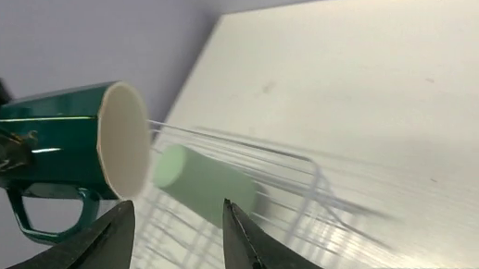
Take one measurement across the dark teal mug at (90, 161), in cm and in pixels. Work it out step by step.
Real size ≈ 10.8 cm
Edges: (3, 176), (150, 151)
Size in pixels = √((150 - 3)² + (176 - 151)²) = 149 px
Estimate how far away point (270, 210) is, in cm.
50.7
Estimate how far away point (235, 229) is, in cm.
11.2
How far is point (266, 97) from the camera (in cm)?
61.1
